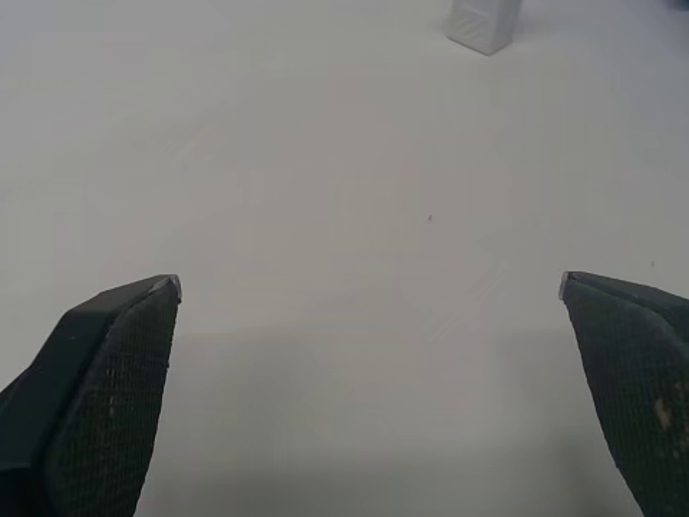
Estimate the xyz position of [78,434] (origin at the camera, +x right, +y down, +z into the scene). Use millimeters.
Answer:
(-30, 20, 63)

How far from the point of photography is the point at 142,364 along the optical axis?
0.08 m

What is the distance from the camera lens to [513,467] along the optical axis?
0.334 ft

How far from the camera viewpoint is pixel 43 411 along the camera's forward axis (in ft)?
0.20

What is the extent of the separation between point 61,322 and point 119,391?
0.039 feet

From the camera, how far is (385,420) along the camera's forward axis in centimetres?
11.1

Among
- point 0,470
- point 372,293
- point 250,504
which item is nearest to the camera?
point 0,470

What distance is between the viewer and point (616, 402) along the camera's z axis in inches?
3.34

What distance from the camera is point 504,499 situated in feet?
0.32

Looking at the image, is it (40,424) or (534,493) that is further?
(534,493)

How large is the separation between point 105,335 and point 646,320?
0.07 m

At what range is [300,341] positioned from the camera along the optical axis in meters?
0.12

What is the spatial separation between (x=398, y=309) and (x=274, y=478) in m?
0.05

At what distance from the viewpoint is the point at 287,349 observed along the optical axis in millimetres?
119

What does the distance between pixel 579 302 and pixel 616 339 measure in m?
0.01

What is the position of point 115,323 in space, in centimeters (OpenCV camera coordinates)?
(-3.0, 0.9, 7.4)

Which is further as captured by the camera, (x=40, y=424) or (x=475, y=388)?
(x=475, y=388)

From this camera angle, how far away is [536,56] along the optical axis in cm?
20.8

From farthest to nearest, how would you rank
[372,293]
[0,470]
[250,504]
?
1. [372,293]
2. [250,504]
3. [0,470]

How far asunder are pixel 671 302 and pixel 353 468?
6.0cm

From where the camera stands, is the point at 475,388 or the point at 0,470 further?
the point at 475,388

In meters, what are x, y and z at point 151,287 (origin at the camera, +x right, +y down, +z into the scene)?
(-0.031, 0.005, 0.090)

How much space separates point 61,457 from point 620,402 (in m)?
0.07
